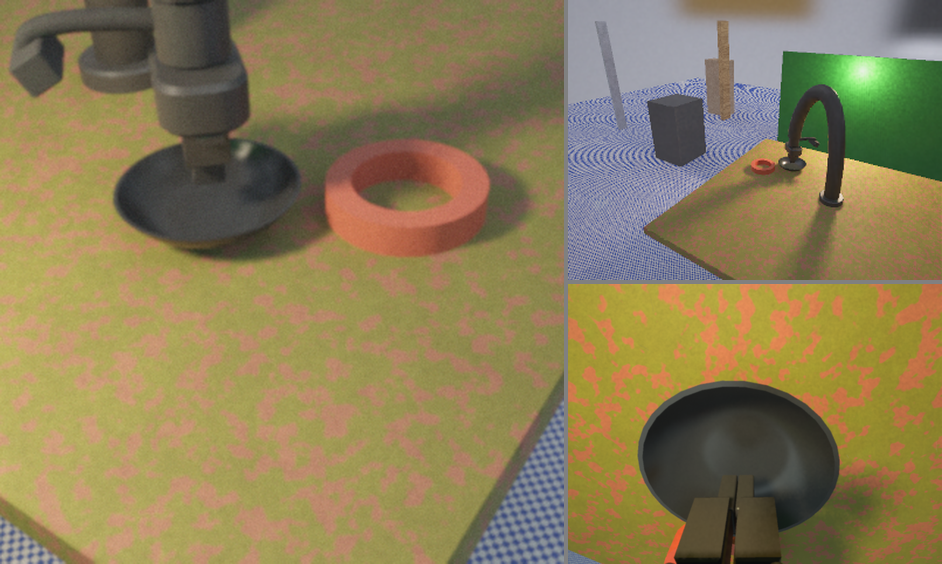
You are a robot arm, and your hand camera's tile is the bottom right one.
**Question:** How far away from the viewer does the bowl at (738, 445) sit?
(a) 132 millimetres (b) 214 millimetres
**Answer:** (a) 132 millimetres

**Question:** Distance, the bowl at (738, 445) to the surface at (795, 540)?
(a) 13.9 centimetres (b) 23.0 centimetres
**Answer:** (a) 13.9 centimetres

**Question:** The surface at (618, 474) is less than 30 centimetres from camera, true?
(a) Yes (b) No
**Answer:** (a) Yes

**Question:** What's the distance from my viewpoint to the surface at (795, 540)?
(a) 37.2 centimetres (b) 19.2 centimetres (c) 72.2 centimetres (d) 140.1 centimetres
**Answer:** (b) 19.2 centimetres

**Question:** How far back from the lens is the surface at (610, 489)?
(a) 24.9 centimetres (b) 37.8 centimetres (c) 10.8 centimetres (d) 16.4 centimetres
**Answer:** (d) 16.4 centimetres

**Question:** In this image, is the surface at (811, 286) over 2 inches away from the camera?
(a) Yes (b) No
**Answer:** (a) Yes

